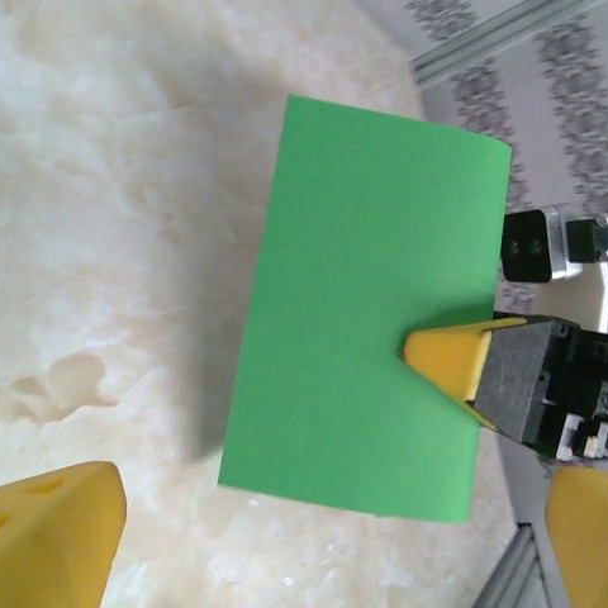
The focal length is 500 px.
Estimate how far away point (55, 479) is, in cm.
8.4
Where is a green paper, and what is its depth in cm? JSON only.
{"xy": [380, 247], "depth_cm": 24.4}
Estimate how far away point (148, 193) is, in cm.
27.7
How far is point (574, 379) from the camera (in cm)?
23.9
